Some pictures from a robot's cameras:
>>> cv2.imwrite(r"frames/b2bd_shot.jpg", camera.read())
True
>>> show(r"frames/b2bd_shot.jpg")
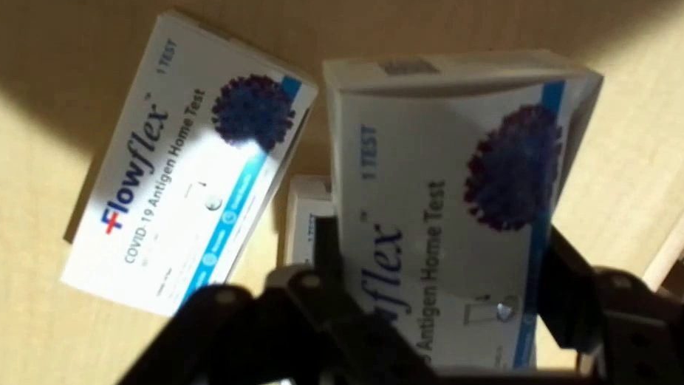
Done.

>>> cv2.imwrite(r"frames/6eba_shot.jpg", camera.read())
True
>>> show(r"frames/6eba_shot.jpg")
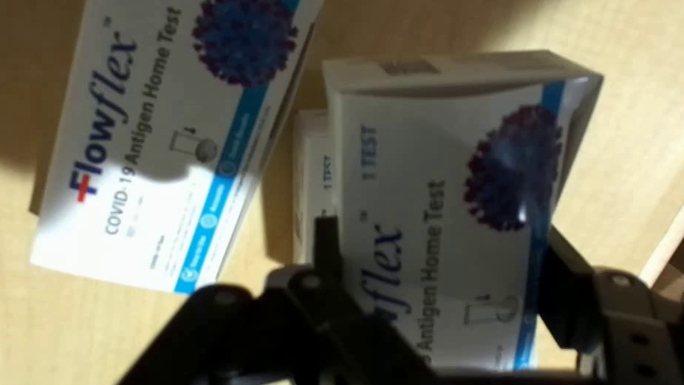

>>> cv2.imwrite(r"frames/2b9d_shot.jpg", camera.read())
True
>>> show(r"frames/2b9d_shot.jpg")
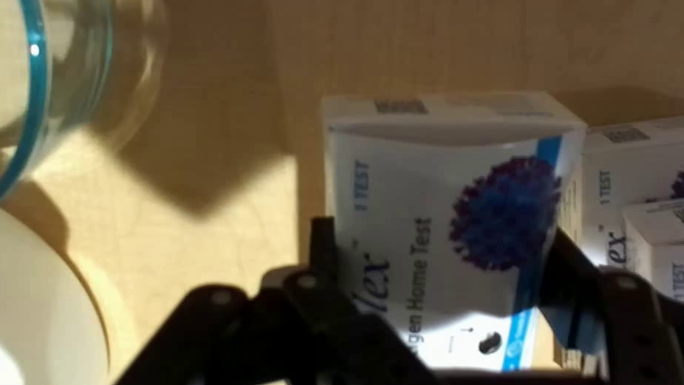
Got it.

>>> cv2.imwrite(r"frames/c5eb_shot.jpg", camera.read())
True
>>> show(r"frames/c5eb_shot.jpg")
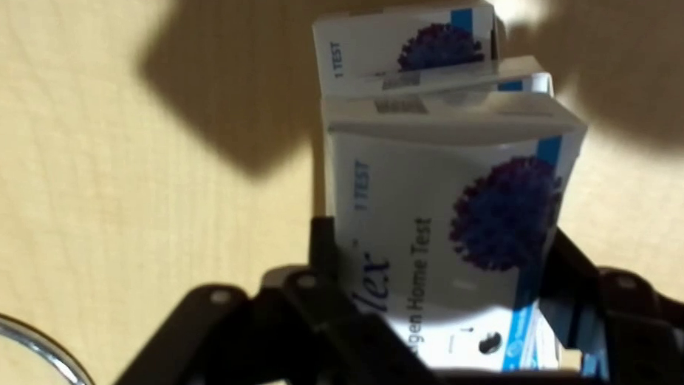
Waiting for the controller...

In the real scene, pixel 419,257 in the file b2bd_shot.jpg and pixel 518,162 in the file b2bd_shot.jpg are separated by 3.7 cm, point to point.
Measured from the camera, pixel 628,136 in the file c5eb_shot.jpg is 23.6 cm away.
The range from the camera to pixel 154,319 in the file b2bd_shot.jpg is 27.4 cm.
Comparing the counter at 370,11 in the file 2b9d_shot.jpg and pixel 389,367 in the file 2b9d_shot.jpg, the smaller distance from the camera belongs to pixel 389,367 in the file 2b9d_shot.jpg.
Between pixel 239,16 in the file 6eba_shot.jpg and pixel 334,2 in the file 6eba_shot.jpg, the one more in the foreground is pixel 239,16 in the file 6eba_shot.jpg.
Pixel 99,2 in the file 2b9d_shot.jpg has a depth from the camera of 21.5 cm.
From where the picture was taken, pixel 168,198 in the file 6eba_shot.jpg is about 18.6 cm away.
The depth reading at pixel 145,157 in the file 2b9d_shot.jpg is 24.0 cm.
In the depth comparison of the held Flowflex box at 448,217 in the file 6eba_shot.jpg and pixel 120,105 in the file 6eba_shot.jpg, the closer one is the held Flowflex box at 448,217 in the file 6eba_shot.jpg.
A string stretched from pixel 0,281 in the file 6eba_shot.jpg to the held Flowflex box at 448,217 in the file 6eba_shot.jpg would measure 18.6 cm.
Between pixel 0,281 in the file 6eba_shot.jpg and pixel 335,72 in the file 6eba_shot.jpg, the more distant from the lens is pixel 0,281 in the file 6eba_shot.jpg.
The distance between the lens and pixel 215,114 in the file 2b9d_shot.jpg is 23.1 cm.
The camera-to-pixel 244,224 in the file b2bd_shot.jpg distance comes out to 23.0 cm.
